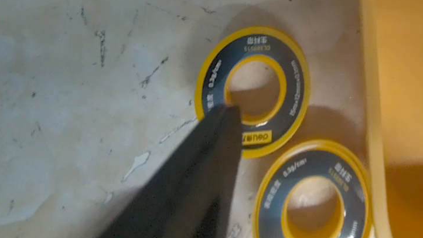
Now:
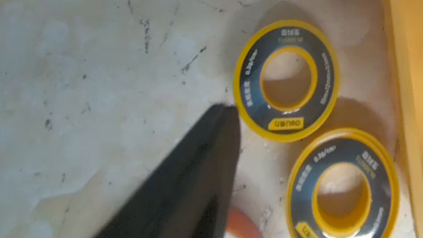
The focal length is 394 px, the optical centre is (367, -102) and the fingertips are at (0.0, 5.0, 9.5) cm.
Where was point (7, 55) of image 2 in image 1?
out of view
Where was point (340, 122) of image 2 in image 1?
[311, 133]
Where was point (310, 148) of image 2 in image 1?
[279, 162]
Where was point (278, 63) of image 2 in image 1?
[245, 73]
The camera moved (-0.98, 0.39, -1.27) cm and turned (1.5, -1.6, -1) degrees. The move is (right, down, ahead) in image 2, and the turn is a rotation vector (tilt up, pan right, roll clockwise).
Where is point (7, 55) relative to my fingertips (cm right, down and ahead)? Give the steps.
Match in image 1: out of view, so can't triangulate
Depth ≈ 19.7 cm
Right of the camera ≈ -18.1 cm
Down from the camera ≈ 7.4 cm
From the fingertips = (right, down, depth) - fingertips = (-18.1, 7.4, 19.7) - (0.0, 5.0, 9.5) = (-18.1, 2.4, 10.2) cm
Between the fingers? no
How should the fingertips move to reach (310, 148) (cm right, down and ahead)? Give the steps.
Match in image 1: (279, 162)
Lens distortion: small
With the camera's turn undone = (279, 162) rotated by (-1.5, 1.6, 1) degrees = (284, 174)
Disparity in x = 284 - 310 = -26 px
Pixels from centre = 284 - 367 = -83 px
Depth = (focal length × move right - pixels from centre × move ahead) / disparity = (394 × (-0.98) - (-83) × (-1.27)) / (-26) = (-386.12 - 105.41) / (-26) = -491.53 / (-26) = 18.9 cm
Right of the camera ≈ -2.7 cm
Down from the camera ≈ 11.2 cm
From the fingertips = (right, down, depth) - fingertips = (-2.7, 11.2, 18.9) - (0.0, 5.0, 9.5) = (-2.7, 6.2, 9.4) cm
Between the fingers? no
